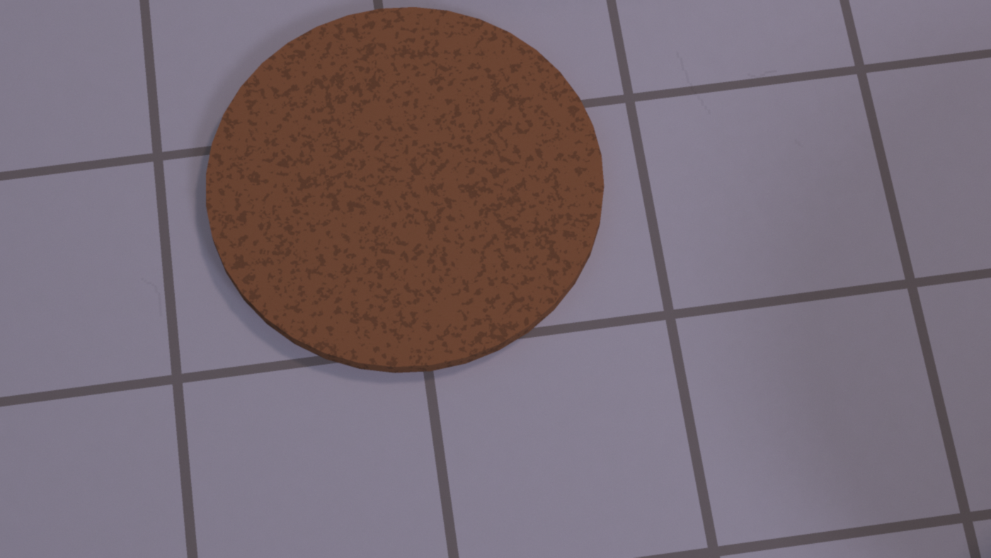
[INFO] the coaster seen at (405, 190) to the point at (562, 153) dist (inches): 1.5
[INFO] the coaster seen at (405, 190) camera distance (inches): 19.9
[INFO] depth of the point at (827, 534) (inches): 18.8
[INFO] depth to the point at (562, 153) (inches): 20.1
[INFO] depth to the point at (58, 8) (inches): 20.8
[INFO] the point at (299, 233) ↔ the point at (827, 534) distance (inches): 5.6
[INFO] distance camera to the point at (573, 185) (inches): 19.9
